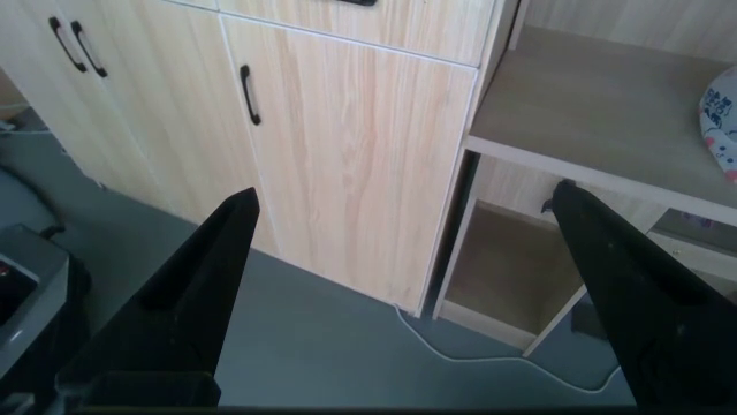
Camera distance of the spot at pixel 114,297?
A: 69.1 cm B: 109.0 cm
B: 109.0 cm
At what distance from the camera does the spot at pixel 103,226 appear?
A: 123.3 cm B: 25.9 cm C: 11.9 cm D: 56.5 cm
A: 123.3 cm
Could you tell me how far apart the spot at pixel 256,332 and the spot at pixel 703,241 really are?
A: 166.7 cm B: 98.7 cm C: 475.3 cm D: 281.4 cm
B: 98.7 cm
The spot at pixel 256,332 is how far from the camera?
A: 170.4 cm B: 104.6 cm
B: 104.6 cm
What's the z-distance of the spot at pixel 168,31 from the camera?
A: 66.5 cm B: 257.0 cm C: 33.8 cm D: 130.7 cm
A: 66.5 cm
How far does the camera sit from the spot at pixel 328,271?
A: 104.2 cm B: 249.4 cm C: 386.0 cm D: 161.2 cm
A: 104.2 cm
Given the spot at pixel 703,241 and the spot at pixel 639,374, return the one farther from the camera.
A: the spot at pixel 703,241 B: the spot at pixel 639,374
A: the spot at pixel 703,241
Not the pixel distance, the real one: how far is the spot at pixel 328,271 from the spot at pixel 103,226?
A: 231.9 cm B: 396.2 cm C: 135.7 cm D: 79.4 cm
D: 79.4 cm
